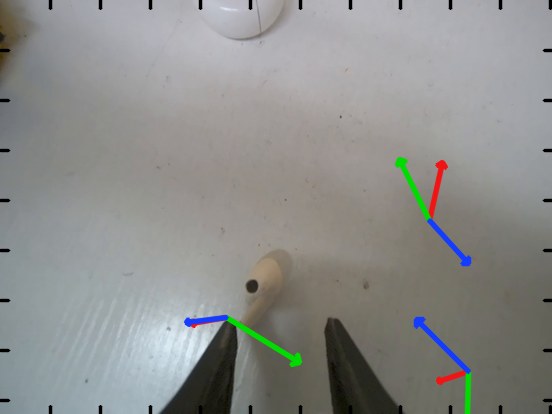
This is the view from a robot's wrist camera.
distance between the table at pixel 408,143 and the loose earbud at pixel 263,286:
10 cm
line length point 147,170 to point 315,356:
12 cm
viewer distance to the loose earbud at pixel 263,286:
11 cm
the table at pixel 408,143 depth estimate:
12 cm
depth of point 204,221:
12 cm
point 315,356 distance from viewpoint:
11 cm
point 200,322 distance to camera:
11 cm
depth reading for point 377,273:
11 cm
